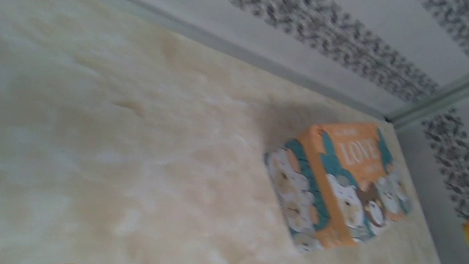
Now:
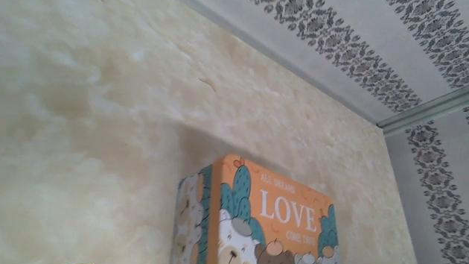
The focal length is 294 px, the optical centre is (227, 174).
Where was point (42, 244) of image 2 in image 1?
out of view
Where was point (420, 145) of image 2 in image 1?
[441, 139]
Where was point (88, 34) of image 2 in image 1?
out of view
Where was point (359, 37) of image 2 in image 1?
[350, 16]
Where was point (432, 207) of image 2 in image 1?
[462, 215]
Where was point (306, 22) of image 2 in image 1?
[276, 4]
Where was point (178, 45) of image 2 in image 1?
[77, 58]
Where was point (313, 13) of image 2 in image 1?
out of view
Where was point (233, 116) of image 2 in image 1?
[171, 148]
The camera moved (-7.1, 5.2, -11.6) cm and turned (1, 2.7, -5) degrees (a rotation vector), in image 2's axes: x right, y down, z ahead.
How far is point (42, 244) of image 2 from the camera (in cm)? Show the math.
In image 1: out of view, so can't triangulate
Depth by eye ~ 20.8 cm
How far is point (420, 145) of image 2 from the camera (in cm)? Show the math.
In image 1: (441, 139)
Lens distortion: small
Corrected for the turn = (441, 139) rotated by (-1, -2.7, 5) degrees = (422, 163)
Parallax in y = 163 - 145 = 18 px
Pixels from centre = 163 - 174 = -11 px
Depth = (focal length * move down - pixels from centre * move ahead) / parallax = (294 * 5.2 - (-11) * (-11.6)) / 18 = (1528.8 - 127.6) / 18 = 1401.2 / 18 = 77.8 cm
